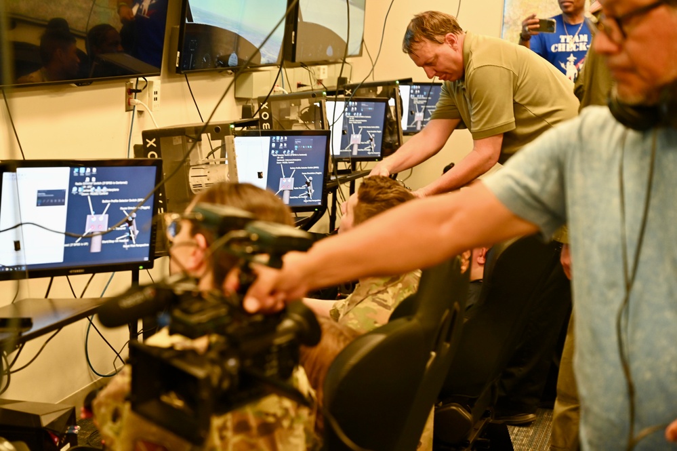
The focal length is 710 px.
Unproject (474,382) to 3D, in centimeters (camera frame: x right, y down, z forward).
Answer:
(44, 51, 230)

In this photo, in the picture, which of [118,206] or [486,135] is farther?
[486,135]

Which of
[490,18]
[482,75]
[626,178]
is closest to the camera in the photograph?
[626,178]

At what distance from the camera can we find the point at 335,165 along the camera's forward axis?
4289 mm

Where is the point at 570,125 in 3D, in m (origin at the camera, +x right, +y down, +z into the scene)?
(0.37, -0.16, 1.13)

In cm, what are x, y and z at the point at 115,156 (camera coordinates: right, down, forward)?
(-105, -33, 333)

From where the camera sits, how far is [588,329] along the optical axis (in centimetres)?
107

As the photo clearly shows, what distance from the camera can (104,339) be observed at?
11.1 ft

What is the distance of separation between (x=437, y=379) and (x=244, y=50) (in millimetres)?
3082

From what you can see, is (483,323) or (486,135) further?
(486,135)

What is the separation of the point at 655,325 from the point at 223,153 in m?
2.43

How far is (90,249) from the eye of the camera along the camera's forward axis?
2.41 metres

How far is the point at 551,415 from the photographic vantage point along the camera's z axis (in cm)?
334

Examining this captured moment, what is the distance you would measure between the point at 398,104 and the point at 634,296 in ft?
13.6

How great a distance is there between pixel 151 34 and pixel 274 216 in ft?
6.99

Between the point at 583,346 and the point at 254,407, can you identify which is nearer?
the point at 583,346

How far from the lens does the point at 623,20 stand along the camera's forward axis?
104 centimetres

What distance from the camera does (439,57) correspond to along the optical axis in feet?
10.6

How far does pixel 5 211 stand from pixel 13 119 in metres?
0.72

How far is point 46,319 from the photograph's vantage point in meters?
2.03

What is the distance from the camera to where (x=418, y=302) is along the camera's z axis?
1.36 m

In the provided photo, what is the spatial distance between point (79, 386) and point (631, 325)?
2821 mm

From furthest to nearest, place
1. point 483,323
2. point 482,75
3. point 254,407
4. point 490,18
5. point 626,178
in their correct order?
point 490,18 → point 482,75 → point 483,323 → point 254,407 → point 626,178
